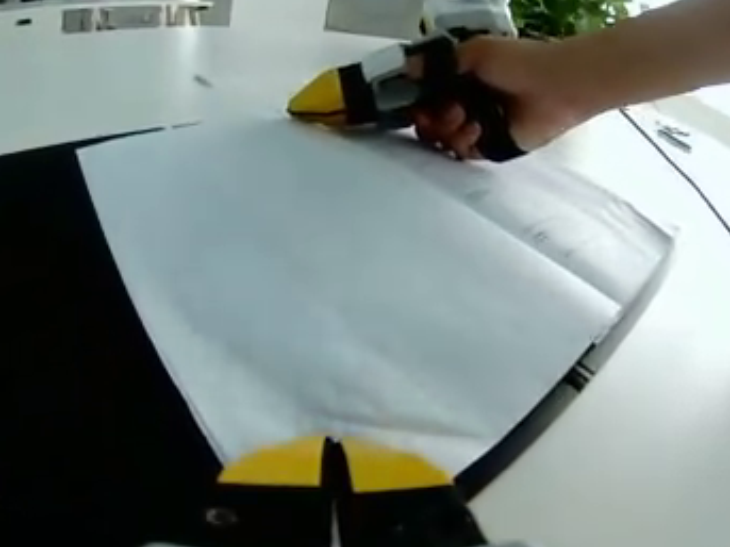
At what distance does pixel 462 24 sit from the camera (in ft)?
0.977

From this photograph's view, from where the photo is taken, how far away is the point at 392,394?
14.7 centimetres

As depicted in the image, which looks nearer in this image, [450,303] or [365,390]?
[365,390]

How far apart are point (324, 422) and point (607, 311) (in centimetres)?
14.9

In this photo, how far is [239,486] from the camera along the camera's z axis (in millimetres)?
82

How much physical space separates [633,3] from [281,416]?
3.437 feet

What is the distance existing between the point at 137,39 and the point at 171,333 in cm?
76.0

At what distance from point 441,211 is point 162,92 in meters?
0.324

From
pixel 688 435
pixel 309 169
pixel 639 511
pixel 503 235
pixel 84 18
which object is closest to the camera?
pixel 639 511

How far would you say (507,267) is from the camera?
21.5cm

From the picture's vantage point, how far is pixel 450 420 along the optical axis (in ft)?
0.466

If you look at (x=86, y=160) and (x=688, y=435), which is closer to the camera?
(x=688, y=435)

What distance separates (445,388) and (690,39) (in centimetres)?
27.0

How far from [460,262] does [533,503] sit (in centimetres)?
12.0

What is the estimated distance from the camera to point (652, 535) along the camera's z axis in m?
0.111

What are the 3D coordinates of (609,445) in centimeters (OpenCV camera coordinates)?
(9.4, 6.7, 14.4)

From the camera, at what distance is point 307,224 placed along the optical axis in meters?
0.222

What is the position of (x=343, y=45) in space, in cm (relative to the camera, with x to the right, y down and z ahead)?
(-4.0, -48.8, 87.6)

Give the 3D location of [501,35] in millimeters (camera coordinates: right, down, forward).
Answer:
(107, -178, 296)

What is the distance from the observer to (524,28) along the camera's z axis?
77.5 centimetres

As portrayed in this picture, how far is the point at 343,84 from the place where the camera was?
12.21 inches

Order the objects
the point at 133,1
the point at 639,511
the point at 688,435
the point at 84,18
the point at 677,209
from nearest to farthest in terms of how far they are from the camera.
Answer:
the point at 639,511
the point at 688,435
the point at 677,209
the point at 133,1
the point at 84,18
